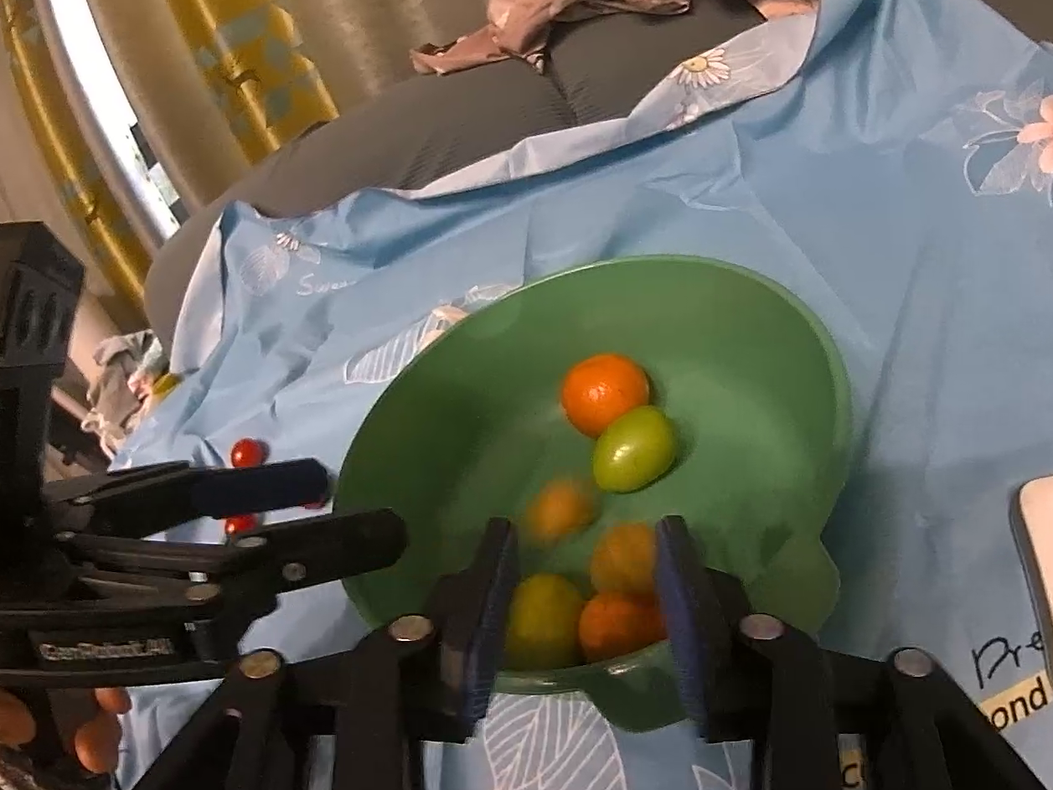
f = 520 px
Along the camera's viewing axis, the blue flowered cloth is 309 millimeters out.
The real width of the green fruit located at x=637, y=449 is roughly 43 millimeters.
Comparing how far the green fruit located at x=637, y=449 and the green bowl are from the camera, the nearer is the green fruit.
